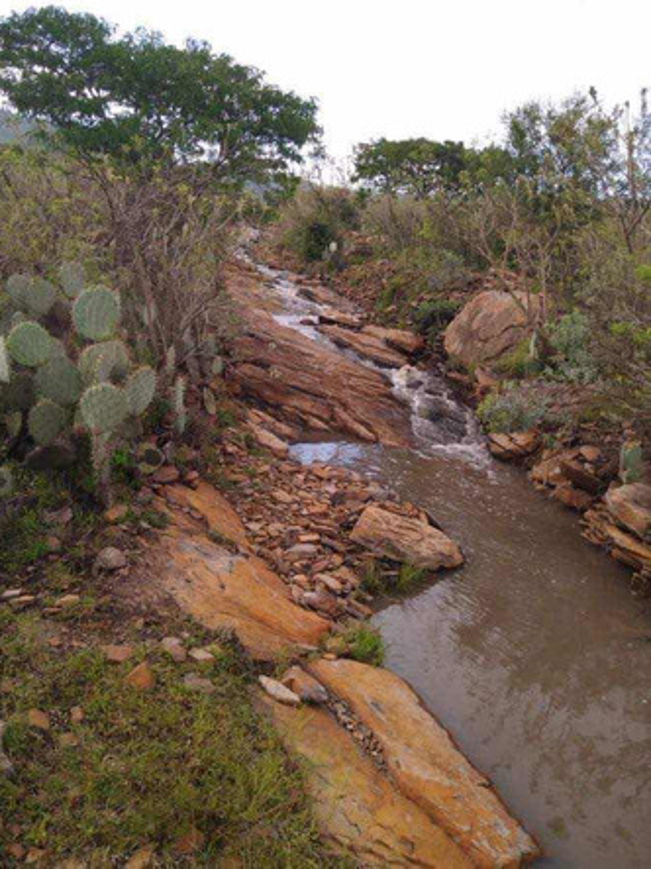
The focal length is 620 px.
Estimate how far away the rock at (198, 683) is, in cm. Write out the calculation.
Edge pixels: (182, 679), (214, 687)
Actual size ≈ 17.4 cm
Apparent size = √((214 − 182)² + (687 − 679)²) = 33 px
Distance = focal length × actual size / apparent size = 620 × 17.4 / 33 = 326.9 cm
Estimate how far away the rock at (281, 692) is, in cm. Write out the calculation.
Edge pixels: (259, 676), (298, 704)
Actual size ≈ 26.7 cm
Apparent size = √((298 − 259)² + (704 − 676)²) = 48 px
Distance = focal length × actual size / apparent size = 620 × 26.7 / 48 = 344.9 cm
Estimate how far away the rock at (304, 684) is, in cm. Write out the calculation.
Edge pixels: (287, 669), (324, 705)
Actual size ≈ 29.0 cm
Apparent size = √((324 − 287)² + (705 − 669)²) = 52 px
Distance = focal length × actual size / apparent size = 620 × 29.0 / 52 = 345.8 cm
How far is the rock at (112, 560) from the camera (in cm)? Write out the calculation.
Edge pixels: (94, 560), (127, 560)
Actual size ≈ 21.0 cm
Apparent size = 127 − 94 = 33 px
Distance = focal length × actual size / apparent size = 620 × 21.0 / 33 = 394.5 cm
